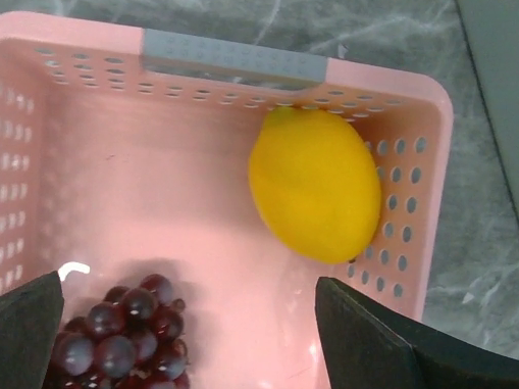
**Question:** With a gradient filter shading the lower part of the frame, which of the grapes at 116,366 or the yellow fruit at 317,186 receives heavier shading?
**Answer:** the grapes

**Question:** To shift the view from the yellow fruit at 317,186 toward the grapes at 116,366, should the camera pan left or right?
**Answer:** left

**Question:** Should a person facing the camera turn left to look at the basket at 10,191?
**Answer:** no

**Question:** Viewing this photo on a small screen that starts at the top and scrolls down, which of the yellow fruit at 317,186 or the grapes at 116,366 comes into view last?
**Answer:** the grapes

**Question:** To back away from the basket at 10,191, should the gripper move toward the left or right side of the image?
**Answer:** right

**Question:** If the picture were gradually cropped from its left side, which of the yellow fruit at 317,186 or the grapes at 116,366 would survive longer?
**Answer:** the yellow fruit

